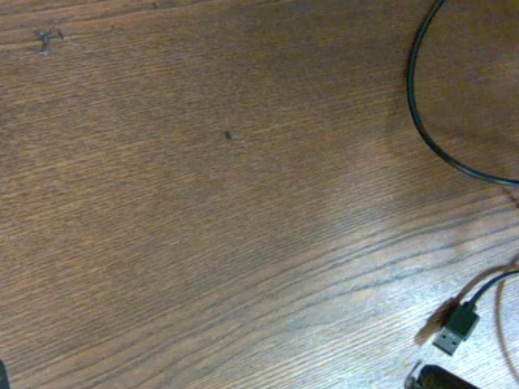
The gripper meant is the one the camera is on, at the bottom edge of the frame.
The gripper's remaining advance to be level with the USB plug at (x=455, y=327) is 4.8 inches.
The lateral move that lines the hand up with the USB plug at (x=455, y=327) is 5.4 inches right.
